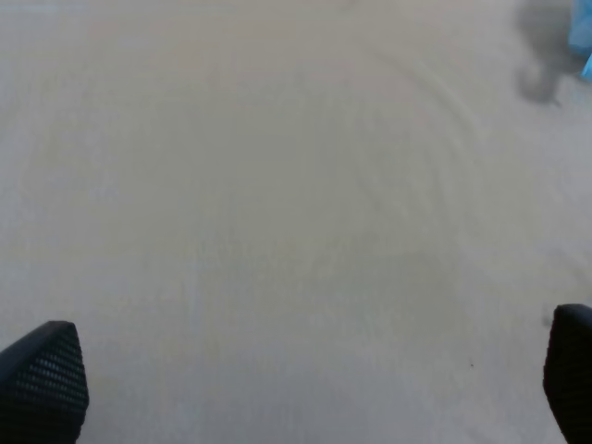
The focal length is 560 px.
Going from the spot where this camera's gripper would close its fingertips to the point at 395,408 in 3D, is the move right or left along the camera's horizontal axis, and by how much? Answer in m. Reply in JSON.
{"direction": "right", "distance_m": 0.056}

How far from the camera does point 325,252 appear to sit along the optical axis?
16.00 inches

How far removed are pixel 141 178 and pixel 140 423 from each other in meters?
0.182

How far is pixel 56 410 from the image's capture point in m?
0.107

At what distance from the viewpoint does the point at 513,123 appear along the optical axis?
0.487 m

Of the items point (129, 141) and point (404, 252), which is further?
point (129, 141)

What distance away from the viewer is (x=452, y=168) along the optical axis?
0.456 m

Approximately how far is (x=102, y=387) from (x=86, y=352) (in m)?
0.026

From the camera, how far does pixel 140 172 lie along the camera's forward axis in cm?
43.7

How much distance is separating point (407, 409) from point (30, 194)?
0.306 meters

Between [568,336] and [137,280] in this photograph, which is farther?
[137,280]

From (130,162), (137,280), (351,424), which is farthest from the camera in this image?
(130,162)

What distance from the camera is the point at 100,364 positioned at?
354mm

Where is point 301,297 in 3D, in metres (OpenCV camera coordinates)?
(0.002, 0.051, 0.386)

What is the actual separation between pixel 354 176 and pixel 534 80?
206 millimetres

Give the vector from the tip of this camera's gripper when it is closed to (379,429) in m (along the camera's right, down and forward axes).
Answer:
(0.045, 0.096, 0.222)

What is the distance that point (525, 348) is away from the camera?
375 mm

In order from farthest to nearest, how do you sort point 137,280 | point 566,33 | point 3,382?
point 566,33 → point 137,280 → point 3,382

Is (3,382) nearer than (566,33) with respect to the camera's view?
Yes

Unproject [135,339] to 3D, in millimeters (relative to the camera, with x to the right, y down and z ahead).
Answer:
(-105, 75, 363)

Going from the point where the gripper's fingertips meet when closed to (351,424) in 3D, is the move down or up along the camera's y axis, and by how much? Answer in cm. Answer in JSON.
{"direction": "down", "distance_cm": 9.3}

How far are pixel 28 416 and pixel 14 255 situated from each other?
0.330 m

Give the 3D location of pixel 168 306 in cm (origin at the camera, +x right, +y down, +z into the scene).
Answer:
(-8.7, 5.6, 37.7)

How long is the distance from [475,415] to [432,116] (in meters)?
0.252

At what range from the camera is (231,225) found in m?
0.415

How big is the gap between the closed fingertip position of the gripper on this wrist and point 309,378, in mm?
246

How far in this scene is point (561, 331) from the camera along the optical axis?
0.114 m
